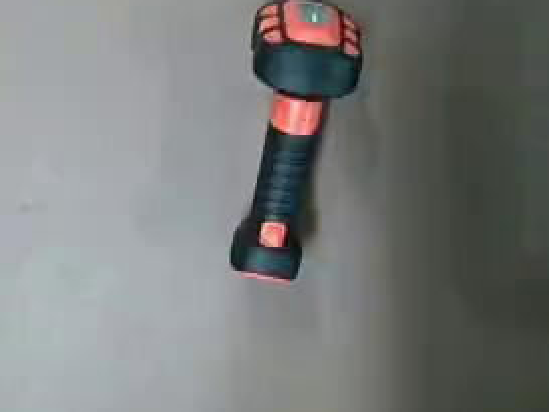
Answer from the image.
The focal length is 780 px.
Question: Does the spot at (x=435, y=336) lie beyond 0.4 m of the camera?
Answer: Yes

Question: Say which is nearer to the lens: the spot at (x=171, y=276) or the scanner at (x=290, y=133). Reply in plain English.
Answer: It looks like the scanner at (x=290, y=133) is nearer.

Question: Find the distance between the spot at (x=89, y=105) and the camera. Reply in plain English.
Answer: Close to 0.582 m.

